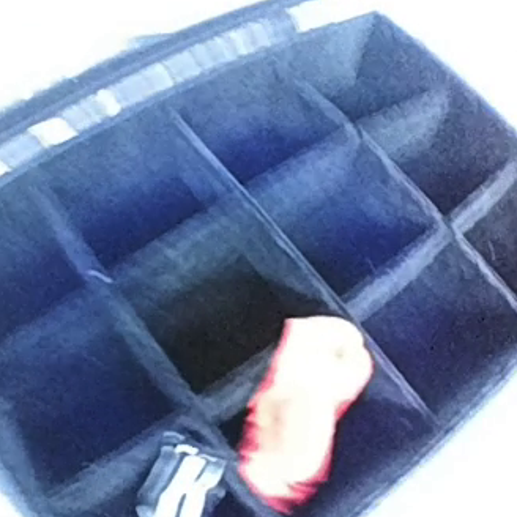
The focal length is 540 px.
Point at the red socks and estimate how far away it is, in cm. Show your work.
Pixel: (303, 409)
Edge pixels: (262, 500), (340, 319)
Apparent size = √((340 − 262)² + (500 − 319)²) = 197 px
Real size ≈ 9.2 cm
Depth = focal length × real size / apparent size = 540 × 9.2 / 197 = 25.2 cm
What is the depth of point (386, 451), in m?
0.25
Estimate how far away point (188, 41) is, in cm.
27.6
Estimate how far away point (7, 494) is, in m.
0.20
